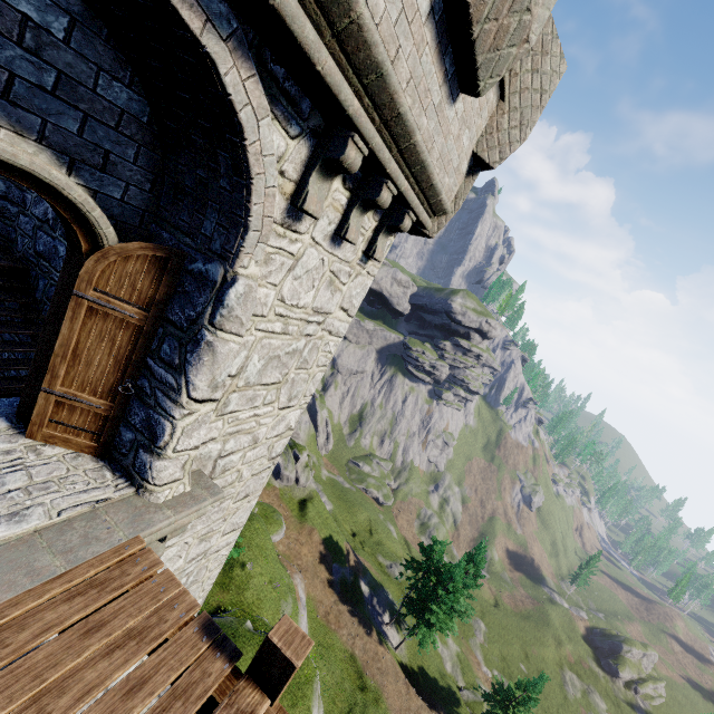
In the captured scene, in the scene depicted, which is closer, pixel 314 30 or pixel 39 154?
pixel 314 30

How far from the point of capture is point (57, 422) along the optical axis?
398 centimetres

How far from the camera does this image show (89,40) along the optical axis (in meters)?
2.76

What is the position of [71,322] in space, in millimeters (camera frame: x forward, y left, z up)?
(3645, 2910, 347)

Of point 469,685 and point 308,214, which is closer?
point 308,214

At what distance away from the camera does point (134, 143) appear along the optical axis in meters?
3.35

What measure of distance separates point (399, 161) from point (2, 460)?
5.32 metres

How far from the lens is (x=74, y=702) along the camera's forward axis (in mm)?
2375

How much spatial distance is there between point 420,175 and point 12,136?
400 cm

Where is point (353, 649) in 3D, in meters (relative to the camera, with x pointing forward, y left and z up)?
(34.56, 0.38, -28.35)

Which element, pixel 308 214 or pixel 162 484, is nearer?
pixel 308 214

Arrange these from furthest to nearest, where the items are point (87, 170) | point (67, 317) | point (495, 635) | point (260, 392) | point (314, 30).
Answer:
1. point (495, 635)
2. point (260, 392)
3. point (67, 317)
4. point (87, 170)
5. point (314, 30)

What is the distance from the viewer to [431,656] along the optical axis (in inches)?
1673

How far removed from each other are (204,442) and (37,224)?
678 centimetres

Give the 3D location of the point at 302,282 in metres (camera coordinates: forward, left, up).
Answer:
(4.58, 0.69, 0.95)

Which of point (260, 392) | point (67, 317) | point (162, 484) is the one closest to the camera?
point (67, 317)

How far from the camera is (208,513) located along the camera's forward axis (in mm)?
5855

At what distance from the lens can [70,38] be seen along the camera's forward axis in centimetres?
267

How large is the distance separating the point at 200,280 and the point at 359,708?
4046cm

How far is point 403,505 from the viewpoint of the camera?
73625mm

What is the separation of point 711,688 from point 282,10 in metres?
123

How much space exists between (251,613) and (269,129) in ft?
89.4

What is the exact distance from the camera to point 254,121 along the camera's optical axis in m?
2.75
